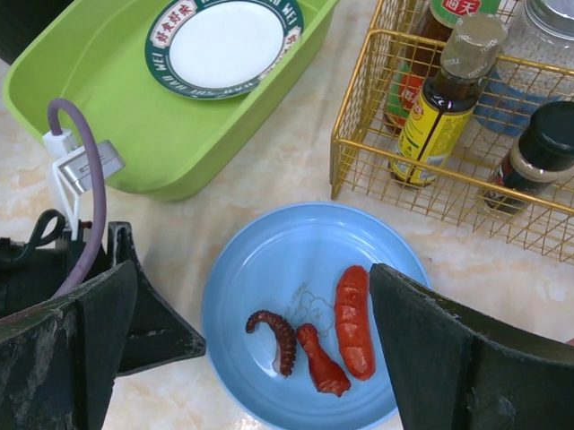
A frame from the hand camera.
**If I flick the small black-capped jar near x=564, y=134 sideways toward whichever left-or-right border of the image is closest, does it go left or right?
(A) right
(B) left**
(A)

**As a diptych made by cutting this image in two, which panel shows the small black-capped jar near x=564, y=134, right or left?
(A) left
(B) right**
(B)

